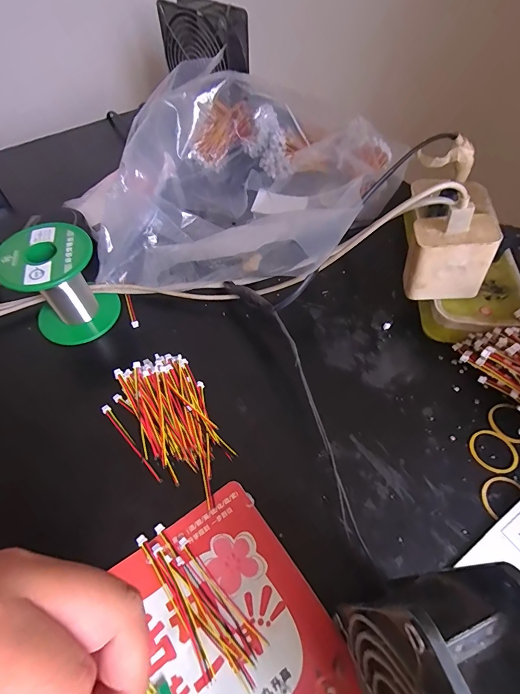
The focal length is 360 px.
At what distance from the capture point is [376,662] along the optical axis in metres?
0.168

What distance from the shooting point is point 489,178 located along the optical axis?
0.821 metres

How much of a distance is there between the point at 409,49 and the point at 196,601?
835 mm

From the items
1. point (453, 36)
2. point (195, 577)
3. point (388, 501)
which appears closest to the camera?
point (195, 577)

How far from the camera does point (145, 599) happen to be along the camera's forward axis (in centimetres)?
20.6

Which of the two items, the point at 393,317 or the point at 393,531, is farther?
the point at 393,317

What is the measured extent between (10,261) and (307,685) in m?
0.317

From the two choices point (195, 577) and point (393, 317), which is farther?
point (393, 317)

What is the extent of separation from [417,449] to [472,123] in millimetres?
789

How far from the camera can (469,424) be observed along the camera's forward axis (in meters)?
0.264

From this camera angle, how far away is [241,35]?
16.94 inches

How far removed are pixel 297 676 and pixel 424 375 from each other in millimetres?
211

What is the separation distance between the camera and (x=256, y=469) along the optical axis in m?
0.249

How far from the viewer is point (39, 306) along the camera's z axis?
32.1 centimetres

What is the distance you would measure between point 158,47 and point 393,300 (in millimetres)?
476

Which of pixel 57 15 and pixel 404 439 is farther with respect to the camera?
pixel 57 15

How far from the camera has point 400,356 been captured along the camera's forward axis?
0.298 m

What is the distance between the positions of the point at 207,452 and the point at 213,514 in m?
0.040

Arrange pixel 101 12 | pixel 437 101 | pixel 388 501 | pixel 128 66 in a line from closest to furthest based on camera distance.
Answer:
pixel 388 501 < pixel 101 12 < pixel 128 66 < pixel 437 101

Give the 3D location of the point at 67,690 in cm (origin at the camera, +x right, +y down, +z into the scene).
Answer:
(-6.4, 11.3, 11.9)

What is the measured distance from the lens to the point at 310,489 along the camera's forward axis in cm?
24.2

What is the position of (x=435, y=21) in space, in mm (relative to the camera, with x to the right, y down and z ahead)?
(294, -545, 604)

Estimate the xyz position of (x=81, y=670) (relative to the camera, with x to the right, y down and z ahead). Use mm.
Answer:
(-62, 112, 125)
